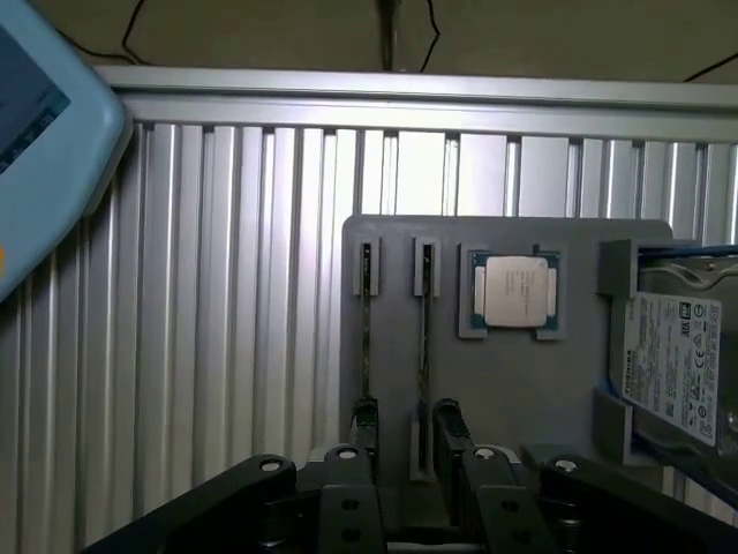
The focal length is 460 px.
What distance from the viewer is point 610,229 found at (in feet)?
0.923

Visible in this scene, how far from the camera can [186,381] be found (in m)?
0.297

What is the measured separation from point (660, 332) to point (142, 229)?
0.310m

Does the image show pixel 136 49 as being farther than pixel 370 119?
Yes

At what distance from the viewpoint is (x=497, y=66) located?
3.427 feet

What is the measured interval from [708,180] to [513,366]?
0.567ft

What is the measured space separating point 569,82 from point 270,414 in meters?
0.287

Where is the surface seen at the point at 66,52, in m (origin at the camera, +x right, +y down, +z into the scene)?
(-0.168, -0.128, 0.250)

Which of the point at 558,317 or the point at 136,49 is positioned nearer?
the point at 558,317

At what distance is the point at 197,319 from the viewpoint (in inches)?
11.67

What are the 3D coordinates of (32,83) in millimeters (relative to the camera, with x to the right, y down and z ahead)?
(-189, -112, 253)

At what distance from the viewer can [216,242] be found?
295mm

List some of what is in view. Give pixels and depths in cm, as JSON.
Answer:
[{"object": "grey parts holder", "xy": [554, 394], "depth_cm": 28.5}, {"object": "CPU", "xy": [514, 291], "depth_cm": 27.1}, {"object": "hard drive", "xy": [676, 365], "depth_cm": 21.2}]

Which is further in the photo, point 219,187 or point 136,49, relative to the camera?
point 136,49

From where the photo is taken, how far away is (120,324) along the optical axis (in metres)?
0.297

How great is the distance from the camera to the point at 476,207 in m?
0.289

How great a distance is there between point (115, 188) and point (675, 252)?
0.331 m

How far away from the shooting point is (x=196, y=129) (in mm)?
293
